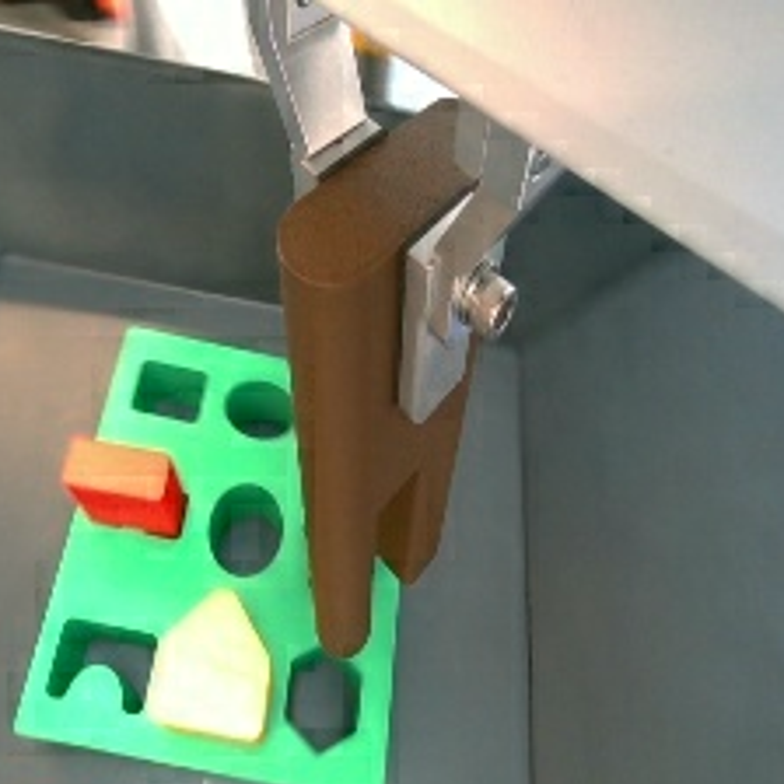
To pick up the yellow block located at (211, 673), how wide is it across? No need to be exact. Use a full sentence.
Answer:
Side to side, the width of the yellow block located at (211, 673) is about 6 centimeters.
